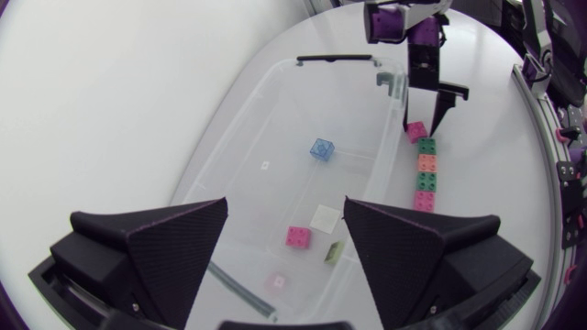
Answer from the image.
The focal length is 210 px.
Measured from the camera, the spot at column 277, row 91 is thirty centimetres away.
Looking at the spot at column 227, row 119 and the spot at column 115, row 126, the one further back is the spot at column 227, row 119.
Along the viewing axis, the spot at column 138, row 36 lies beyond the spot at column 191, row 246 by thirty-one centimetres.
In camera coordinates, the spot at column 185, row 27 has a depth of fifty centimetres.
